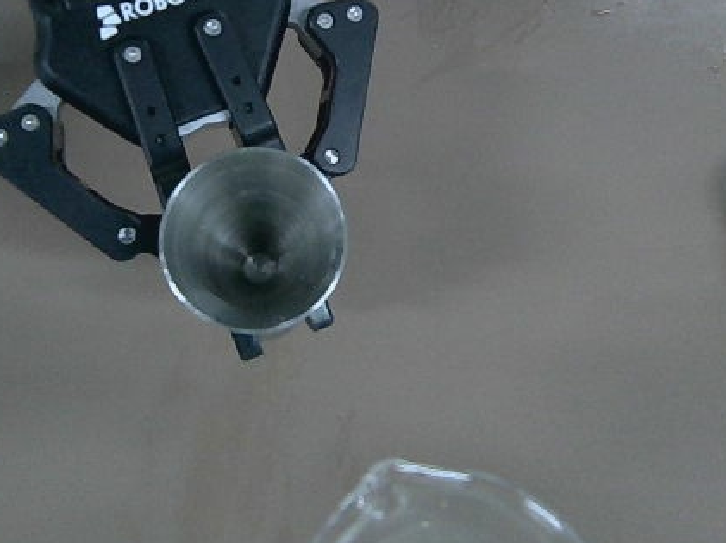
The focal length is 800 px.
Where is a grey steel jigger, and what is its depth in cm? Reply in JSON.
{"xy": [252, 230], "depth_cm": 20.3}
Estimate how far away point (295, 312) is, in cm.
18.4
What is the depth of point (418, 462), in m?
0.371
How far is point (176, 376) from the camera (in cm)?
38.6
